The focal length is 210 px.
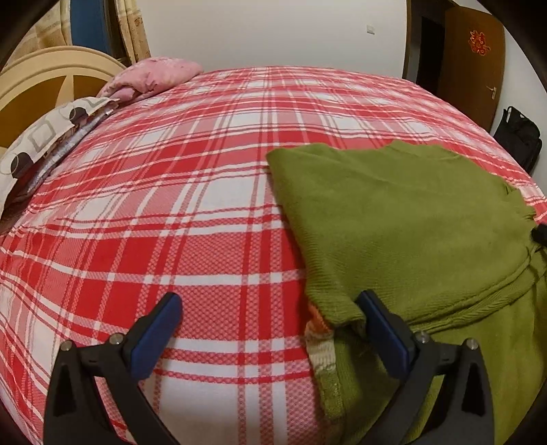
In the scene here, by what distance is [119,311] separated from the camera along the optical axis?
0.11 m

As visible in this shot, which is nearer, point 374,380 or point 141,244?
point 374,380

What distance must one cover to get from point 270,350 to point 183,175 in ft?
0.61

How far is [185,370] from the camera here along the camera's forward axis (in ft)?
0.29

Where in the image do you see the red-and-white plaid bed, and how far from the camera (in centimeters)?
[178,192], 18.5 centimeters

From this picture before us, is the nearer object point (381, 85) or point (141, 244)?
point (141, 244)

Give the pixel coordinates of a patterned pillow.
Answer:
(44, 137)

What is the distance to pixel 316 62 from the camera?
1385mm

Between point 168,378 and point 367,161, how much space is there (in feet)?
0.83

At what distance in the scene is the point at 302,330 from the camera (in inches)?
4.05

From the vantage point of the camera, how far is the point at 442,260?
0.362 feet

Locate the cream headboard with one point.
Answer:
(48, 79)

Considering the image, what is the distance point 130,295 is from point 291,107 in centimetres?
35.3

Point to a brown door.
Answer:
(475, 65)

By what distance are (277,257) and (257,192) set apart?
6.7 centimetres

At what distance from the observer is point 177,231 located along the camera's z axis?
0.503 ft

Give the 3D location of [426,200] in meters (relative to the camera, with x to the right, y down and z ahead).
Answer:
(0.152, -0.031, 0.155)

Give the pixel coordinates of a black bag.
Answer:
[520, 137]

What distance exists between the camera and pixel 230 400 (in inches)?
3.10

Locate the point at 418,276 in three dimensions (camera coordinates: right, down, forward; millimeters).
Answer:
(97, 27, 106)

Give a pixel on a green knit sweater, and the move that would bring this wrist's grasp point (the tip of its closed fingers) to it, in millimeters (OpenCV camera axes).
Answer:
[410,223], offset (112, -43, 4)

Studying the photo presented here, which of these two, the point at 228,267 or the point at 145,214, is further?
the point at 145,214

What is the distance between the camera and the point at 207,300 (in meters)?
0.12
